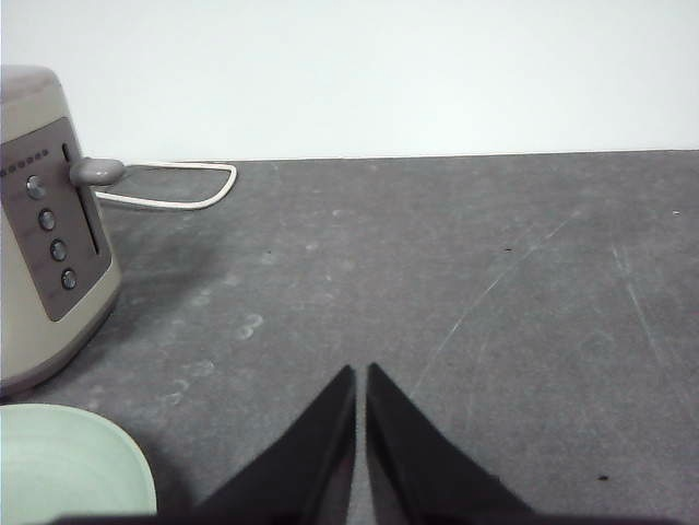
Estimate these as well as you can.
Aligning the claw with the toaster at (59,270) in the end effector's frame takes 0.189 m left and 0.047 m down.
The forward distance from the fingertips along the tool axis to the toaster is 0.185 m.
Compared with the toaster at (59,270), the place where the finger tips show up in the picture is lower.
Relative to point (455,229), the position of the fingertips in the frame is lower.
